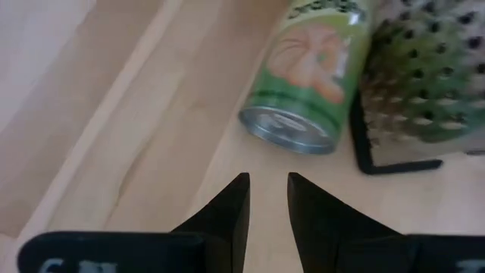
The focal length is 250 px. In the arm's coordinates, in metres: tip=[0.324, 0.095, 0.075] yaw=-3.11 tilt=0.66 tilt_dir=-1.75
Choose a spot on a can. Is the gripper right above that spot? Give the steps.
Can: at (293, 113)
Going straight down, the gripper lands at: (242, 194)
Offset right in the picture ≈ 0.020 m
Offset up in the picture ≈ 0.039 m
Picture right, in the arm's axes = (cos(yaw), sin(yaw)) = (cos(-3.11), sin(-3.11)) = (-1.000, -0.032)
Picture up, in the arm's axes = (-sin(yaw), cos(yaw)) = (0.032, -1.000)
Move = offset right * picture right + offset up * picture up = 0.020 * (-1.000, -0.032) + 0.039 * (0.032, -1.000) = (-0.019, -0.040) m
Goal = tip + move = (0.324, 0.095) + (-0.019, -0.040) = (0.305, 0.055) m
Distance to move = sqrt((-0.019)^2 + (-0.040)^2) = 0.044 m
Lined up (within 0.02 m)? 0.044 >= 0.02, so no
